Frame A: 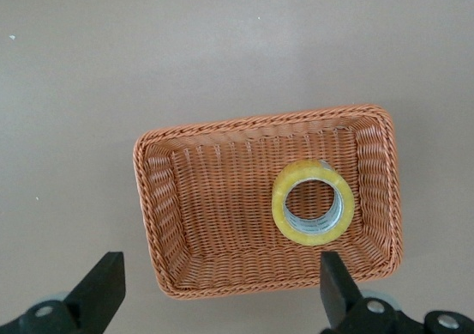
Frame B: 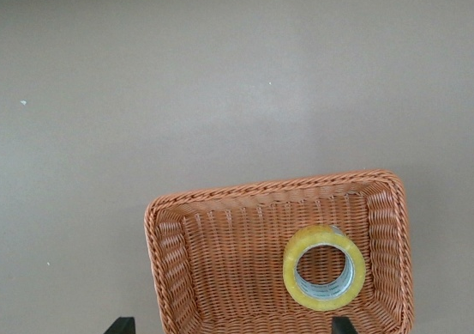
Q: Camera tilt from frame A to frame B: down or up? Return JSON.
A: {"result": "up"}
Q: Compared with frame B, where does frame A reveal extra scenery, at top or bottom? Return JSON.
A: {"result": "bottom"}
